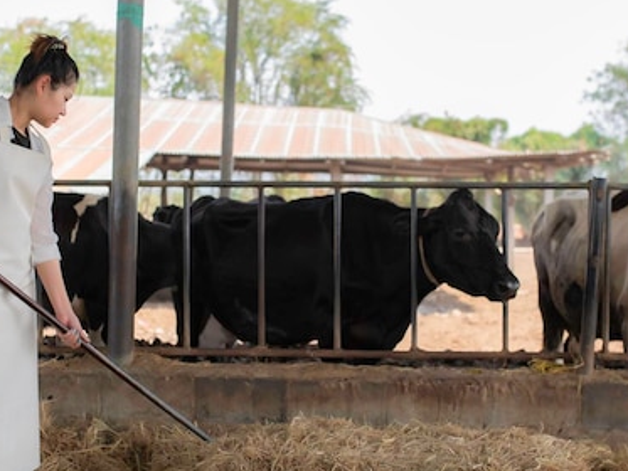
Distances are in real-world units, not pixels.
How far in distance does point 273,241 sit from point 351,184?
1.13m

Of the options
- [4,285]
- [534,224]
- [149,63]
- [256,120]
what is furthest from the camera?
[149,63]

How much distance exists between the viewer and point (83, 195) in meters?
6.66

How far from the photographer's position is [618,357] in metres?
5.04

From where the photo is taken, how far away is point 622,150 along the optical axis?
155 feet

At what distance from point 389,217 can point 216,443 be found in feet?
8.67

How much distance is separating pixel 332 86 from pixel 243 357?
37.9 metres

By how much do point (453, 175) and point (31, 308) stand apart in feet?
51.1

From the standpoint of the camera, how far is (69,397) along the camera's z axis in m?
4.67

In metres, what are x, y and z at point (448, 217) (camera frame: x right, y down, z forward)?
(0.88, -0.11, 5.90)

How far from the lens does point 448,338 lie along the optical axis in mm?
12099

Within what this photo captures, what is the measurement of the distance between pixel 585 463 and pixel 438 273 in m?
2.47

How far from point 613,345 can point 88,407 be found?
7.51 m

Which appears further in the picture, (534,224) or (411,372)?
(534,224)

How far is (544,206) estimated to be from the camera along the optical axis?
852 cm

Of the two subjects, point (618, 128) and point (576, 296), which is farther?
point (618, 128)

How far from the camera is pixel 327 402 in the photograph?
184 inches

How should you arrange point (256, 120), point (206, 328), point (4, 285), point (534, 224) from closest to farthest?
point (4, 285), point (206, 328), point (534, 224), point (256, 120)

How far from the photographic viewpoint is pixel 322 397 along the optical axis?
4.69 m

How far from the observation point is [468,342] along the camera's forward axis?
39.6ft

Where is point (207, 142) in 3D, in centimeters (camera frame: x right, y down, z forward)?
(-180, -158, 1519)

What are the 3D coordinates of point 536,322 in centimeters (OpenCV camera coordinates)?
(350, 137, 1421)

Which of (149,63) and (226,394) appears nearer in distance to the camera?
(226,394)
